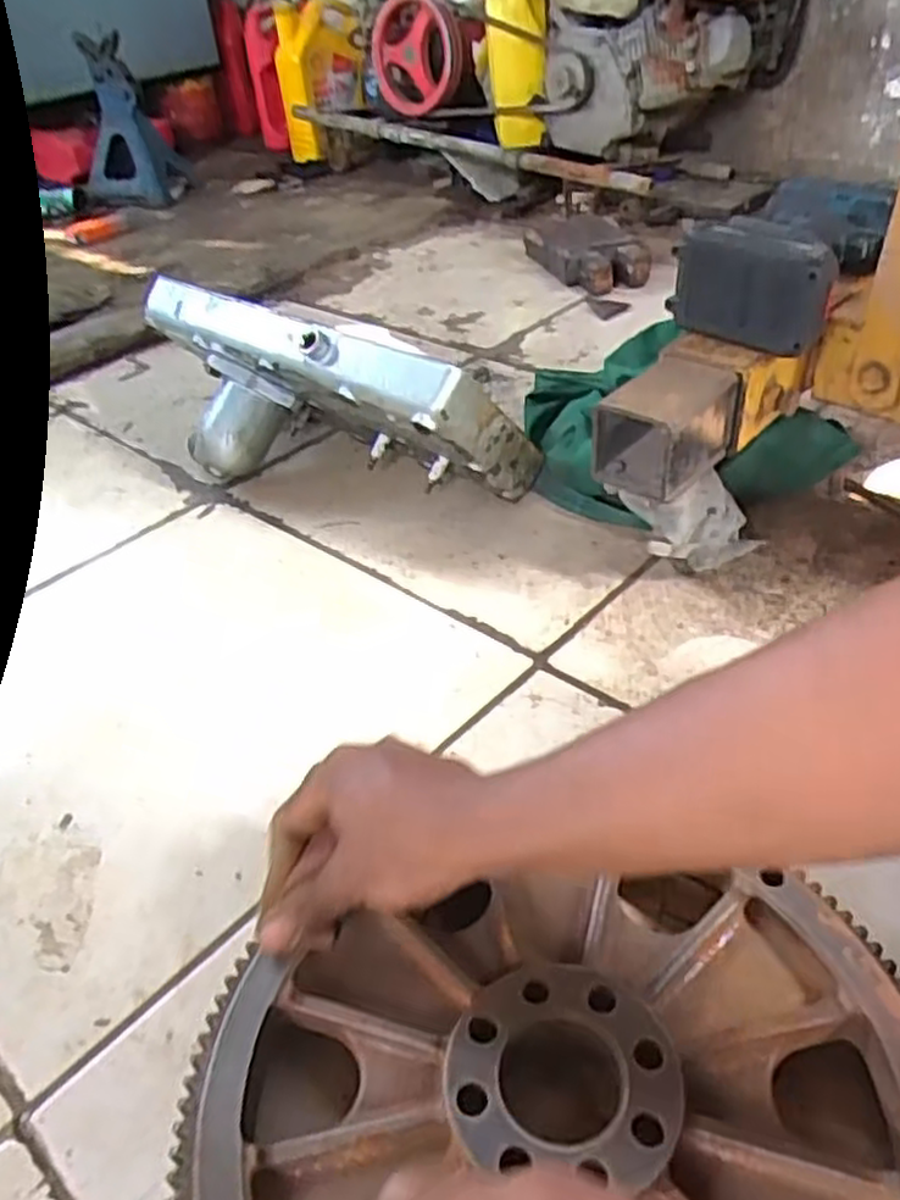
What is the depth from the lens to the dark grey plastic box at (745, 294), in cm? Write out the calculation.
Opposite edges: (677, 262), (828, 304)
True size across the view ~ 11.5 cm
Apparent size = sqrt((828 - 677)**2 + (304 - 262)**2) = 157 px
Focal length ~ 860 px
Distance from the camera = focal length * true size / apparent size = 860 * 11.5 / 157 = 63.0 cm
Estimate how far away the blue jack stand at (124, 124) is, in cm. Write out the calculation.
Opposite edges: (116, 29), (131, 205)
True size across the view ~ 33.3 cm
Apparent size = sqrt((131 - 116)**2 + (205 - 29)**2) = 177 px
Distance from the camera = focal length * true size / apparent size = 860 * 33.3 / 177 = 161.8 cm
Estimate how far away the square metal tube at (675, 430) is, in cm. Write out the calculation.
Opposite edges: (592, 420), (734, 420)
True size across the view ~ 10.4 cm
Apparent size = 734 - 592 = 142 px
Distance from the camera = focal length * true size / apparent size = 860 * 10.4 / 142 = 63.0 cm
